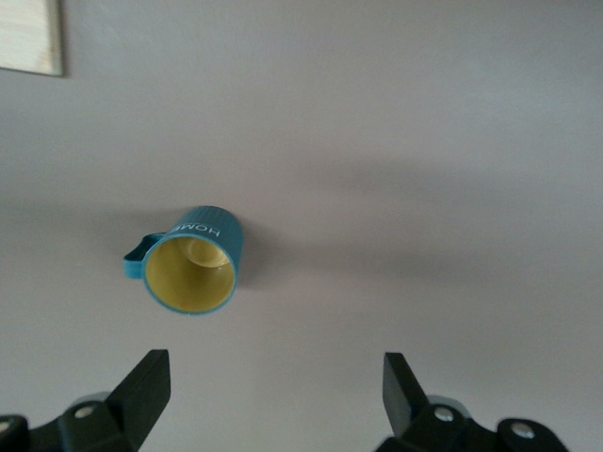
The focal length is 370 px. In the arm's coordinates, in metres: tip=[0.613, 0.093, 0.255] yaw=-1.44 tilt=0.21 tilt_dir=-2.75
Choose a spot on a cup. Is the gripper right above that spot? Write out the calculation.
Cup: pixel (187, 266)
Where the gripper would land: (279, 210)
Offset right in the image ≈ -0.105 m
Offset up in the image ≈ -0.059 m
Image right, in the arm's axes = (cos(yaw), sin(yaw)) = (cos(-1.44), sin(-1.44)) = (0.130, -0.991)
Image up, in the arm's axes = (-sin(yaw), cos(yaw)) = (0.991, 0.130)
Move = offset right × image right + offset up × image up = -0.105 × (0.130, -0.991) + (-0.059) × (0.991, 0.130) = (-0.072, 0.096) m
Goal = tip + move = (0.613, 0.093) + (-0.072, 0.096) = (0.541, 0.189) m
Distance to move = √((-0.072)² + 0.096²) = 0.120 m
Lined up (within 0.02 m)? 0.120 ≥ 0.02, so no
